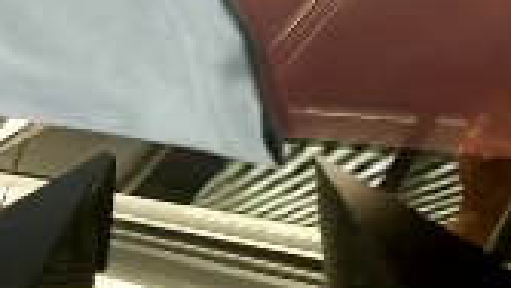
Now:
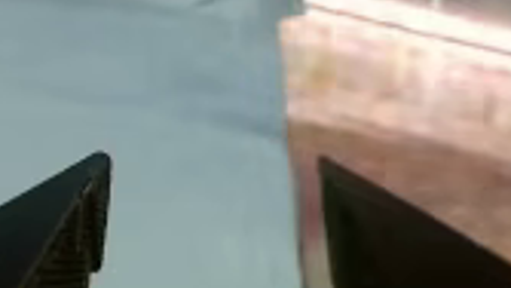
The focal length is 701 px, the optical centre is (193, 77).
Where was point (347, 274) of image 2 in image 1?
on the gripper
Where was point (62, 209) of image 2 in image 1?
on the gripper
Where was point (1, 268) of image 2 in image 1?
on the gripper
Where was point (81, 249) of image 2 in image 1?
on the gripper
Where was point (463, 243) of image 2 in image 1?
on the gripper
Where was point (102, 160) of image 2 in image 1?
on the gripper
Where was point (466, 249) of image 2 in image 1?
on the gripper
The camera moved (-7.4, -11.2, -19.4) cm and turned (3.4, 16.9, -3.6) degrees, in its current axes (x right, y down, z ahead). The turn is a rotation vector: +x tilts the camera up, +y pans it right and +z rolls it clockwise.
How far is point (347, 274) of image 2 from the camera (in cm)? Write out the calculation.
Match in image 1: it moves with the camera, so can't triangulate
Depth: about 14.2 cm
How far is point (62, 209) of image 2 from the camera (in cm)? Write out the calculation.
Match in image 1: it moves with the camera, so can't triangulate
Depth: about 13.2 cm
